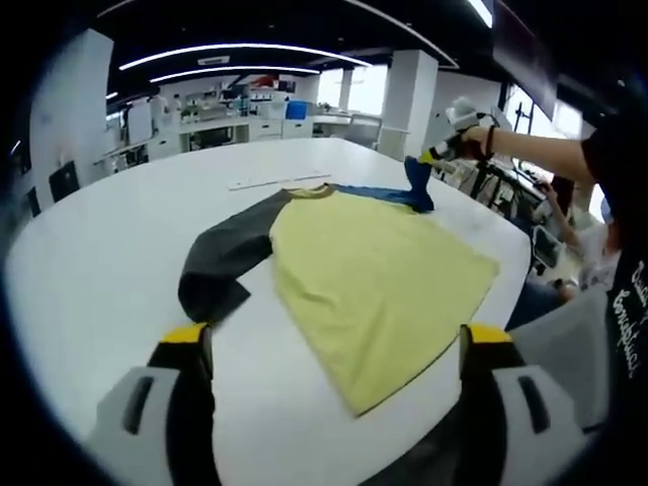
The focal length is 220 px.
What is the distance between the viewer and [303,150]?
0.86 meters

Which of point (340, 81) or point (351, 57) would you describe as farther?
point (340, 81)

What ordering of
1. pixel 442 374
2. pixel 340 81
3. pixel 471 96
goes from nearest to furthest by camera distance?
pixel 442 374 < pixel 471 96 < pixel 340 81

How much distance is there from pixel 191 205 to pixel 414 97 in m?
4.51

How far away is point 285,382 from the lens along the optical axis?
16.4 cm

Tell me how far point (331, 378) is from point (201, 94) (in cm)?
689.8

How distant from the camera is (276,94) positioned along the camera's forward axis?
209.5 cm

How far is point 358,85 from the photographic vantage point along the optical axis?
5.16 m

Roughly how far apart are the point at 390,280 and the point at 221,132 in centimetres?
337.4

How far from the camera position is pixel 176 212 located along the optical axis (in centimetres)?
37.7

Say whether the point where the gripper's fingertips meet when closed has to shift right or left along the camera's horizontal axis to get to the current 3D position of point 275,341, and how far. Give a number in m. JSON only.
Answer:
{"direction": "left", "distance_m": 0.058}

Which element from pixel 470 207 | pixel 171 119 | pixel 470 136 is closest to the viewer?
pixel 470 136

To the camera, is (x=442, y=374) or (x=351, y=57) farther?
(x=351, y=57)

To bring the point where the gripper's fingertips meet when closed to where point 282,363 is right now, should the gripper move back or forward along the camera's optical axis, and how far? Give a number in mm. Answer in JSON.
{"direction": "forward", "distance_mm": 56}

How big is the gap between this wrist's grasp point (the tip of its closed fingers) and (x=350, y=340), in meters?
0.10

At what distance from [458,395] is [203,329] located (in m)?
0.24

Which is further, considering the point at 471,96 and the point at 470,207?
the point at 471,96

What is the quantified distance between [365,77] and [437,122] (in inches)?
102.20

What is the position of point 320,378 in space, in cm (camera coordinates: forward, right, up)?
(17.2, -1.2, -13.3)

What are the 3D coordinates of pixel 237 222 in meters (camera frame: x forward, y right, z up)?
(0.363, -0.176, 0.030)

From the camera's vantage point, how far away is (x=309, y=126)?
7.779 ft

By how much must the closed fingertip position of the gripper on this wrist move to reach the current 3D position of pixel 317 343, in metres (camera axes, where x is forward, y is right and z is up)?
(0.079, -0.014, -0.059)

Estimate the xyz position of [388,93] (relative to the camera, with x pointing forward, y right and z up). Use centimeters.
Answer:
(382.8, 120.9, 320.0)

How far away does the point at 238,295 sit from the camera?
0.24 metres

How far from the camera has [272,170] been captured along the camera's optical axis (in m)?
0.61

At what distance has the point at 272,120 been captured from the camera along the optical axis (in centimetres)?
210.1

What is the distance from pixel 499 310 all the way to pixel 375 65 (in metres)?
6.66
